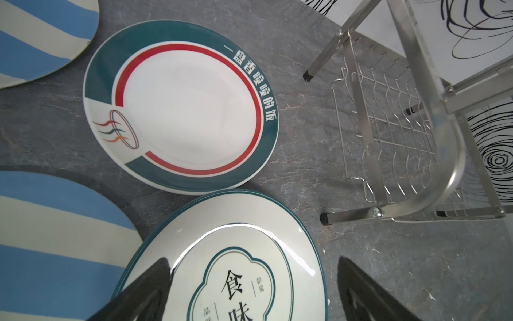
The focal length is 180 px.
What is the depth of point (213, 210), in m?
0.18
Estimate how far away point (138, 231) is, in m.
0.17
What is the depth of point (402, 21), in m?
0.17
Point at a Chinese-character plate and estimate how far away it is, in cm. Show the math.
Position in the image: (235, 244)
Opposite edges: (135, 255), (318, 255)
Apparent size = 318 - 135 = 183 px
Real size ~ 18.2 cm
Distance = focal length * real size / apparent size = 180 * 18.2 / 183 = 17.9 cm
